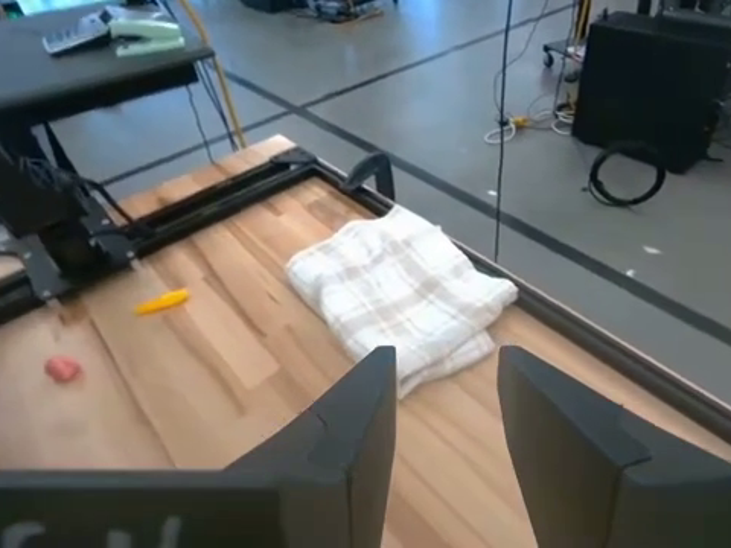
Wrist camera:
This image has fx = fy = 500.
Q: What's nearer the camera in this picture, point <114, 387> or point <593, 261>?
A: point <114, 387>
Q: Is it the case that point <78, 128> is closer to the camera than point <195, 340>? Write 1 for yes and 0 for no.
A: 0
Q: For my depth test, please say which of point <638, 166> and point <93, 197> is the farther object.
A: point <638, 166>
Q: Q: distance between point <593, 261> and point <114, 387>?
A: 5.6 feet
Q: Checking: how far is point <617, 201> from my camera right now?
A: 6.7 feet
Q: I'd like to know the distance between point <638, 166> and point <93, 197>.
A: 7.3 feet
